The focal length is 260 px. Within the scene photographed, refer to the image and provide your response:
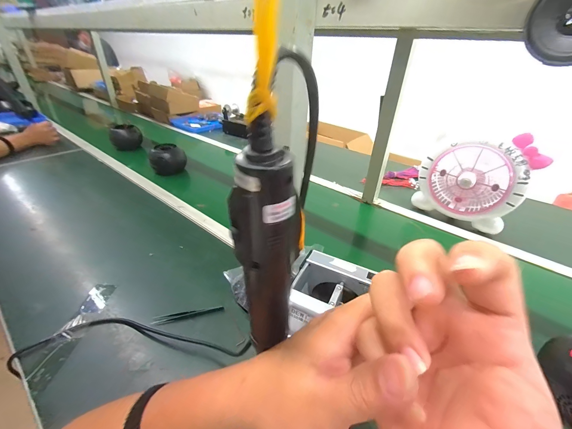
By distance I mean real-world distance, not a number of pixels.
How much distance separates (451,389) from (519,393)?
0.029 meters

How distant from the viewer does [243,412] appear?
0.552 feet

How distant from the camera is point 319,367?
0.155 m

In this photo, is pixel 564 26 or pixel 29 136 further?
pixel 29 136

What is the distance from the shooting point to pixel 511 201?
0.679 meters

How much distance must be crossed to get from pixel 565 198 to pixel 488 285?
80.50 inches

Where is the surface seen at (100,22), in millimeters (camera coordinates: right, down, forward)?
(-538, -557, 770)

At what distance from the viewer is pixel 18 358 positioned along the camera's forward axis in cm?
41.6

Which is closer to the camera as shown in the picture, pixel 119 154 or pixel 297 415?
pixel 297 415

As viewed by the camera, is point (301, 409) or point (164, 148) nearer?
point (301, 409)

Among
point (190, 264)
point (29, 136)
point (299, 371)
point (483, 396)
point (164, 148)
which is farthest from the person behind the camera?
point (29, 136)

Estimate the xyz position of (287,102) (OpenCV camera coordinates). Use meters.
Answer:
(0.002, -0.159, 0.377)

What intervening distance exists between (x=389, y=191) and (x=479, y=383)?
0.858 metres

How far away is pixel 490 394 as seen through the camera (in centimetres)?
12.1

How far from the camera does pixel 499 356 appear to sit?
123 mm

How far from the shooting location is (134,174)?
3.581 ft

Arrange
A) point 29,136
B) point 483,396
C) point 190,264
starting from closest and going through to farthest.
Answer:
point 483,396 < point 190,264 < point 29,136

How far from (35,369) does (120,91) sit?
218.3 centimetres

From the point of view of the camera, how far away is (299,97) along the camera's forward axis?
0.381m

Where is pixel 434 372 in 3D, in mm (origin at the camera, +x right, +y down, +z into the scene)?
(81, 87, 145)

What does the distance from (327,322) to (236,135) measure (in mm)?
1397

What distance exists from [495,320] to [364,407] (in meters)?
0.074

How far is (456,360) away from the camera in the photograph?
0.137 m
